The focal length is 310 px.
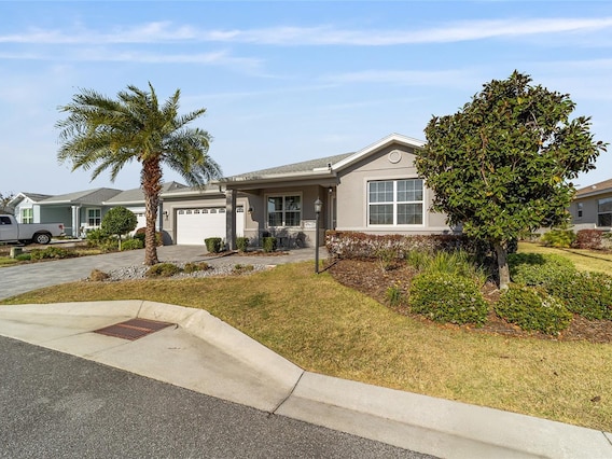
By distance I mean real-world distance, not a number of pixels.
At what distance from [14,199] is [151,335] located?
36337 millimetres

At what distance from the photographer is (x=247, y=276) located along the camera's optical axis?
29.3 ft

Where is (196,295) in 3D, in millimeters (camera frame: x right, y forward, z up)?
(-2538, 7423, -1551)

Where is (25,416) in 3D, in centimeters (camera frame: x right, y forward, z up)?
(-283, 329, -189)

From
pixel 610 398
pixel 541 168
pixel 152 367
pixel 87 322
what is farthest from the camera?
pixel 87 322

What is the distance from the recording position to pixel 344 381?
3795mm

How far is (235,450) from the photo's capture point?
2681 millimetres

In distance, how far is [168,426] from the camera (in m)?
3.05

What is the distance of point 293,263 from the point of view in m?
10.3

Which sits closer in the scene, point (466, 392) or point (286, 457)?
point (286, 457)

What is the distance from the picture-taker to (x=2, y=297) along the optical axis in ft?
28.4

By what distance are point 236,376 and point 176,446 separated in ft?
4.52

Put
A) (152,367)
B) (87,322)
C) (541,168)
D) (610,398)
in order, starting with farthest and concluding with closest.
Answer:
(87,322) → (541,168) → (152,367) → (610,398)

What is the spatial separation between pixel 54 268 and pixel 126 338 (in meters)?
9.71

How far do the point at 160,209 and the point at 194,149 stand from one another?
11500mm

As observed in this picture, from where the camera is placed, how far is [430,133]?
6.70 m

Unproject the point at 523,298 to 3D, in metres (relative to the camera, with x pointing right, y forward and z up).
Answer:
(3.49, 4.88, -1.12)

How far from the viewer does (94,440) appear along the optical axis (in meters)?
2.88

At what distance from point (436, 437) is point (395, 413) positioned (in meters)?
0.48

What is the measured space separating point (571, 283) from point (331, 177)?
892cm

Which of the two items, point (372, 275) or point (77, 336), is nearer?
point (77, 336)

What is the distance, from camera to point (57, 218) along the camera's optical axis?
99.7 ft
